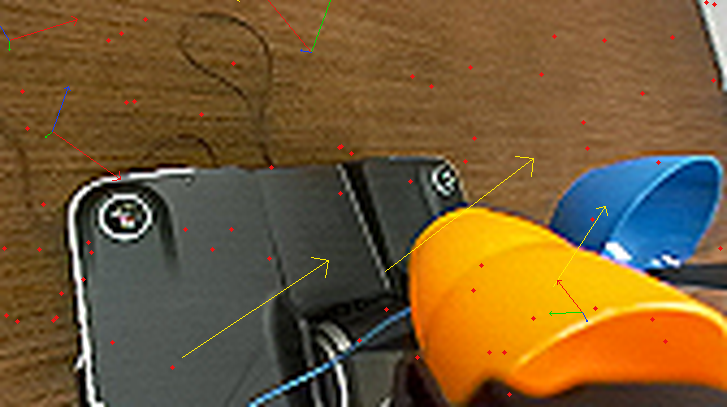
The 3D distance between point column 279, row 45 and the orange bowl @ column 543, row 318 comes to 34.6in.
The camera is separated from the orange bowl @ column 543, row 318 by 4.6in.
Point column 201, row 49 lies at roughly 32.5in from the camera.
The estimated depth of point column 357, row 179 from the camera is 27.3in.
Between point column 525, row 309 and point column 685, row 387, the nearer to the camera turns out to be point column 685, row 387.
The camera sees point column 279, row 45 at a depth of 34.2in.
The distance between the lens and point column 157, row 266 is 18.4in.
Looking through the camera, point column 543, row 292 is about 4.9in away.
